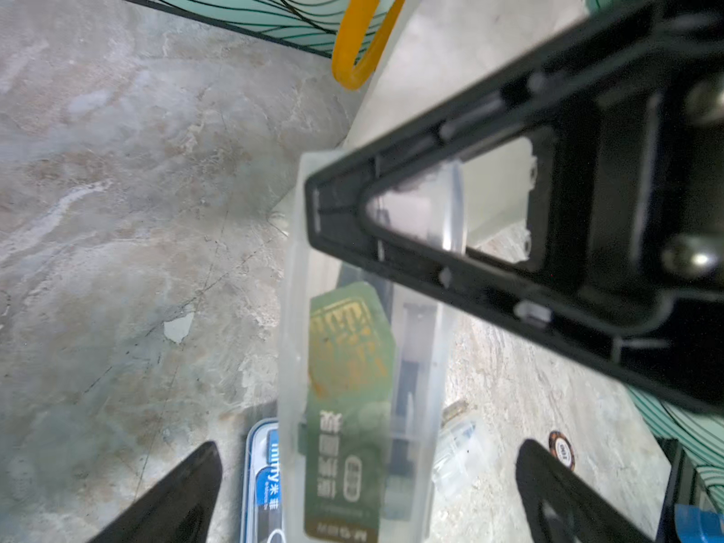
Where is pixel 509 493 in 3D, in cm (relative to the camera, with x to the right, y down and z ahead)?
(13.8, 19.4, 27.7)

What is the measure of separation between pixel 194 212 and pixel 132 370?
4.49 inches

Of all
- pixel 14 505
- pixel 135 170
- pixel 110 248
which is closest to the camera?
pixel 14 505

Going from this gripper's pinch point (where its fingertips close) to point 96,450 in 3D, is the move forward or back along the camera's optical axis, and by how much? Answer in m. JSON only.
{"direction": "forward", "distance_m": 0.066}

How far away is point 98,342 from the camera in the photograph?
179 mm

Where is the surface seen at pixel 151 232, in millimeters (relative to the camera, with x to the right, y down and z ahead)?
(-149, -26, 219)

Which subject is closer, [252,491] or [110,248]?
[252,491]

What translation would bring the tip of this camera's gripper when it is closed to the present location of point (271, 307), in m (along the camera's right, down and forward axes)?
(-0.073, -0.026, 0.145)

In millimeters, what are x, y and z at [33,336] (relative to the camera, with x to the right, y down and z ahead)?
(-177, 33, 167)

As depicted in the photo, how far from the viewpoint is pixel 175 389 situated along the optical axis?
18.7 cm

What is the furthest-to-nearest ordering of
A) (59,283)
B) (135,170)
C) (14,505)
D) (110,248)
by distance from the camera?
1. (135,170)
2. (110,248)
3. (59,283)
4. (14,505)

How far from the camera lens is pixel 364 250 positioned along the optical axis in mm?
75

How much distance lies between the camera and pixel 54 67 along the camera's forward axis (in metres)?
0.234

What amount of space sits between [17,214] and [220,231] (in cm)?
11.0

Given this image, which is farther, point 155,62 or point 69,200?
point 155,62

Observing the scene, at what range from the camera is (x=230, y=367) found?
208 mm

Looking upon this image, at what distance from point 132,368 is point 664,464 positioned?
68.0 centimetres

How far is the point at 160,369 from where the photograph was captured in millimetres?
188

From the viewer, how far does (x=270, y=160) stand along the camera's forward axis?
0.985ft

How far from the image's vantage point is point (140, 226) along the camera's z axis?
0.712 ft

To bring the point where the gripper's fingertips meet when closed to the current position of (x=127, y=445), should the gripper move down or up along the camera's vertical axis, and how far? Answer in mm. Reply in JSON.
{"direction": "down", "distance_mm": 36}

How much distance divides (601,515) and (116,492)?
0.208 m

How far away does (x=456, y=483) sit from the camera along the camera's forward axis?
9.37 inches

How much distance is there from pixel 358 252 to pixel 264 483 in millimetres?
163

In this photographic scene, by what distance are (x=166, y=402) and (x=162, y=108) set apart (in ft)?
0.739

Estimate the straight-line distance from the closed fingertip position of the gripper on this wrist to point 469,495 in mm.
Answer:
226
